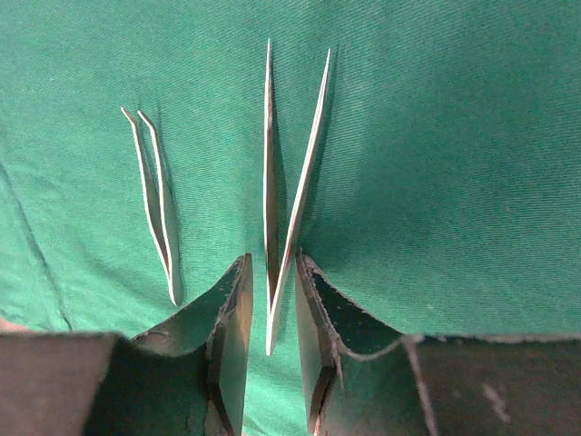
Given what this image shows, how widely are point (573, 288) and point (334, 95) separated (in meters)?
0.087

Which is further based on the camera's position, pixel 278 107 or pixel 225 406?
pixel 278 107

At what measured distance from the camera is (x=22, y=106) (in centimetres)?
16.8

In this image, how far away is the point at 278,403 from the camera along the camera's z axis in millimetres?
209

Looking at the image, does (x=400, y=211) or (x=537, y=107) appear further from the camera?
(x=400, y=211)

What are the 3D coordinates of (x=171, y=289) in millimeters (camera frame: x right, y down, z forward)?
(-57, 34, 186)

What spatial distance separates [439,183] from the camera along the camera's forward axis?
0.113 meters

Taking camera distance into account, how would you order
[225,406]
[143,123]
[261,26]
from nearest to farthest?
[225,406]
[261,26]
[143,123]

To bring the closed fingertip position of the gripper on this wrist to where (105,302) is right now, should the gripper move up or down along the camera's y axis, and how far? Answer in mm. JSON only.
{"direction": "down", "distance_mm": 33}

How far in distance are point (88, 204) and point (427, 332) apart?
160mm

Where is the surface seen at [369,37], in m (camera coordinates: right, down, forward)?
(0.020, -0.046, 0.100)

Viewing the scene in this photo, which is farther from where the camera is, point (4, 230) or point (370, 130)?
point (4, 230)

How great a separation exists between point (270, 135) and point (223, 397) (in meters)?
0.079

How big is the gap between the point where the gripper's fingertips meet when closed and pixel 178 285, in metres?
0.062

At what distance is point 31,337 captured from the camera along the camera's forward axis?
34mm

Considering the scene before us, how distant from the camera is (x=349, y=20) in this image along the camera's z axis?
10.0cm

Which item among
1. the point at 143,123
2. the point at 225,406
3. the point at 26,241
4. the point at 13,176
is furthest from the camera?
the point at 26,241

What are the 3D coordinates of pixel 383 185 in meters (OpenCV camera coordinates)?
(0.028, -0.010, 0.120)

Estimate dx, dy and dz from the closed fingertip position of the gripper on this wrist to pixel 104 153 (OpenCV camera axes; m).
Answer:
(-0.071, -0.044, 0.013)

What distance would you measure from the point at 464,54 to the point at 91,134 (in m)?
0.140

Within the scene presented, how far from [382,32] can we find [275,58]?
3.1cm

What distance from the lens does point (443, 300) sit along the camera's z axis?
13.3cm

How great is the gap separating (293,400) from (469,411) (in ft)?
0.619

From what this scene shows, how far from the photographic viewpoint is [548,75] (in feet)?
0.294

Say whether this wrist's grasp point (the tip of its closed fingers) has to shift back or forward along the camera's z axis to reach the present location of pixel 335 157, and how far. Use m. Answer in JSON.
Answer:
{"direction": "back", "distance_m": 0.028}

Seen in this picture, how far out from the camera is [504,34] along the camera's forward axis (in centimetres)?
8.9

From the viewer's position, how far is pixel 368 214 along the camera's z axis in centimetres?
12.7
